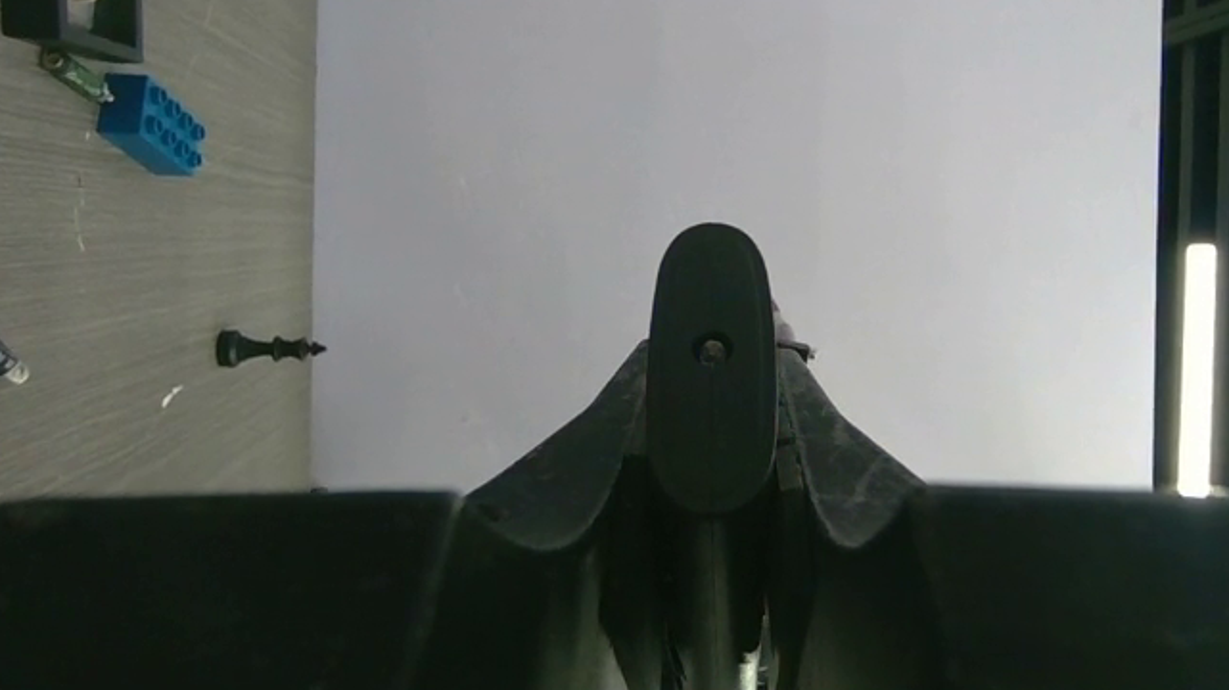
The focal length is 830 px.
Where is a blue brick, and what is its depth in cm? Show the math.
Position in the image: (148, 125)
Edge pixels: (113, 97), (203, 163)
Span in pixels = √((203 − 113)² + (163 − 97)²) = 112 px
True span ≈ 5.9 cm
Distance from the camera = focal length × true span / span in pixels = 830 × 5.9 / 112 = 43.7 cm
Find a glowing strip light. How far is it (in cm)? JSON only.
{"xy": [1203, 253], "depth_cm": 245.9}
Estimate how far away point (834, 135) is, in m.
0.891
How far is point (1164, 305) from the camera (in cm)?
259.3
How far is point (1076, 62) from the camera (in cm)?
95.4
